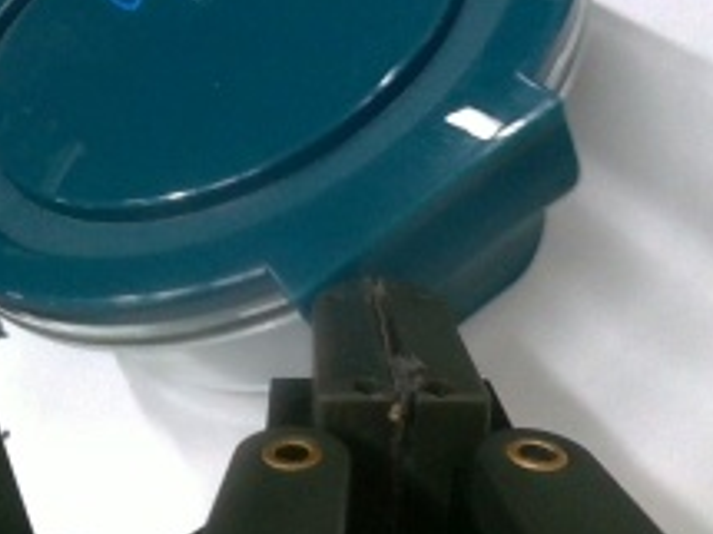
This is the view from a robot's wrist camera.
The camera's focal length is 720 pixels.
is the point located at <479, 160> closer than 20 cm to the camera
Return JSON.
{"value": true}
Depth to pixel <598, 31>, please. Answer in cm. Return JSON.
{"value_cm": 20.9}
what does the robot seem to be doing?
handling the lid of a container
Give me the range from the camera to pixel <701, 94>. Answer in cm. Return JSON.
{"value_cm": 18.7}
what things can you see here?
a round container with a teal lid, a dark gripper with brass-coloured rings, and a white surface.
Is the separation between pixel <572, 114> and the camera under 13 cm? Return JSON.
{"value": false}
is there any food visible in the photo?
no, there's no food in sight.
